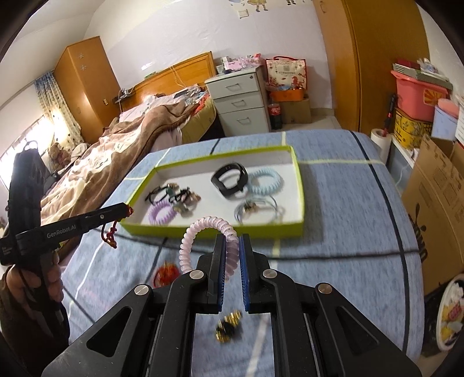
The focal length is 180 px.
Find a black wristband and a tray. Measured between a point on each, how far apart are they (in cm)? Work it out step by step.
Black wristband: at (228, 191), depth ≈ 25.5 cm
Tray: at (194, 173), depth ≈ 34.1 cm
Difference across the image ≈ 7.7 cm
Depth difference = 34.1 − 25.5 = 8.6 cm
Total distance = √(difference across the image² + depth difference²) = √(7.7² + 8.6²) = 11.5 cm
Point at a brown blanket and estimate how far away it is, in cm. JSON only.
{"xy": [94, 177], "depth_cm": 67.8}
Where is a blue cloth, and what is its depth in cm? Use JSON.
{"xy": [351, 244], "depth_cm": 16.0}
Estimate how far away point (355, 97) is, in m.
0.688
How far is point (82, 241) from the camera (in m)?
0.290
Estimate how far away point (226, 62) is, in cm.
133.1
